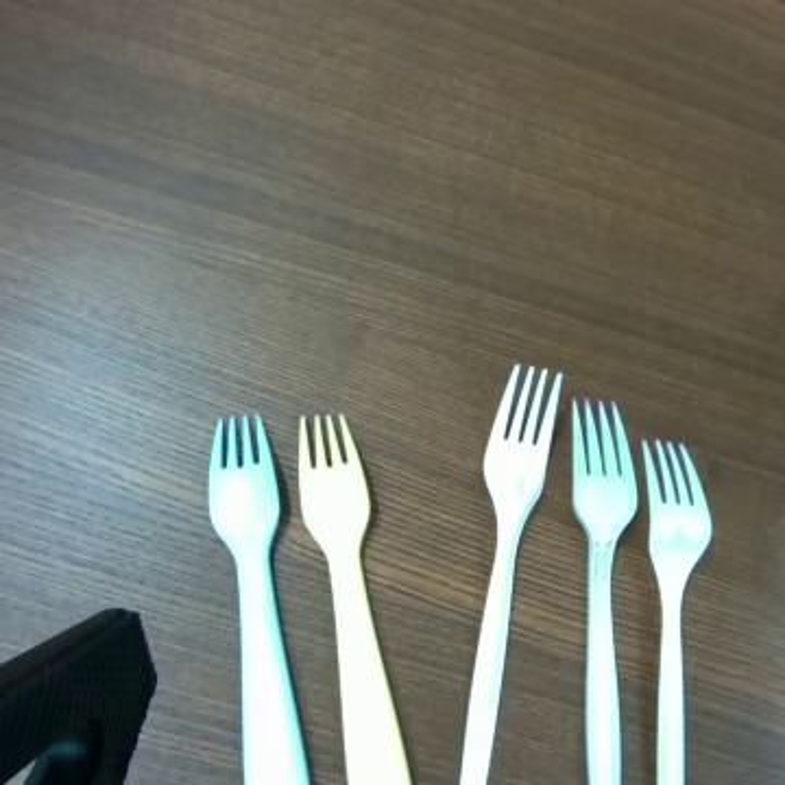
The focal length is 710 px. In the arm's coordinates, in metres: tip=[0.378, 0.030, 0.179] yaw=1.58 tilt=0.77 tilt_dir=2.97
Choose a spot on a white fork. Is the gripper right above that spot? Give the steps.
White fork: at (243, 498)
Spot straight below the gripper: (399, 624)
Offset right in the image ≈ -0.063 m
Offset up in the image ≈ 0.045 m
Image right, in the arm's axes = (cos(yaw), sin(yaw)) = (cos(1.58), sin(1.58)) = (-0.009, 1.000)
Image up, in the arm's axes = (-sin(yaw), cos(yaw)) = (-1.000, -0.009)
Move = offset right × image right + offset up × image up = -0.063 × (-0.009, 1.000) + 0.045 × (-1.000, -0.009) = (-0.044, -0.063) m
Goal = tip + move = (0.378, 0.030) + (-0.044, -0.063) = (0.334, -0.033) m
Distance to move = √((-0.044)² + (-0.063)²) = 0.077 m
Lined up (within 0.02 m)? 0.077 ≥ 0.02, so no
